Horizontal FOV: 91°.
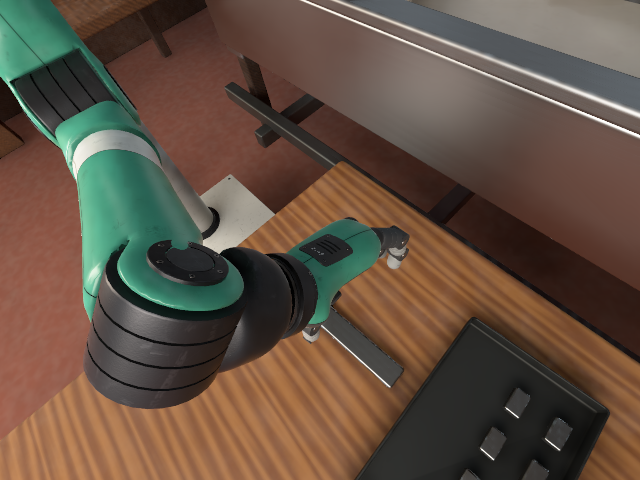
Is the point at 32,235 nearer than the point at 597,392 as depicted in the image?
No

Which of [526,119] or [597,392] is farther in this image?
[526,119]

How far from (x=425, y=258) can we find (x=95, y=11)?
50.06 inches

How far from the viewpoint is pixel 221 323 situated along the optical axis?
0.504 feet

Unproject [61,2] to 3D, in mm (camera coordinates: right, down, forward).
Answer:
(-886, -814, 1089)

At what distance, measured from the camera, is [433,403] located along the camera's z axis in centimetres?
42.8

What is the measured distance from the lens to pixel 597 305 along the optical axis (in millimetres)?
1185

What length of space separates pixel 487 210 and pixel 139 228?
1530mm

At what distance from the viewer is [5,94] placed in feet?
7.298

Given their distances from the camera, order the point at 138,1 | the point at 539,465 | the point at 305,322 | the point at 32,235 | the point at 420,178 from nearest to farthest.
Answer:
the point at 305,322 → the point at 539,465 → the point at 138,1 → the point at 420,178 → the point at 32,235

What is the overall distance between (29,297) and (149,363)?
1.940m

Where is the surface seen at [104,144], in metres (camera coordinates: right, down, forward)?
(-0.199, -0.088, 0.293)

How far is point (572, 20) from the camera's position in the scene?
97.6 cm

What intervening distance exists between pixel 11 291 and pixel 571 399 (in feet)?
7.169

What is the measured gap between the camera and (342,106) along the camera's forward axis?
1003 mm

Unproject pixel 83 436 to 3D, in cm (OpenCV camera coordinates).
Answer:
(-35.0, 29.0, 47.0)

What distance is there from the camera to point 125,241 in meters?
0.174

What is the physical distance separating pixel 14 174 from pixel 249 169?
1.560 meters

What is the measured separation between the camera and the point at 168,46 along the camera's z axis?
2410 millimetres

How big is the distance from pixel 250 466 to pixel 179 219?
0.383 meters

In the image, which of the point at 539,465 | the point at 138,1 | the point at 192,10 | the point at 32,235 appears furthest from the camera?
the point at 192,10

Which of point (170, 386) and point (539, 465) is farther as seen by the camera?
point (539, 465)

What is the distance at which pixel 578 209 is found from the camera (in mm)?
635
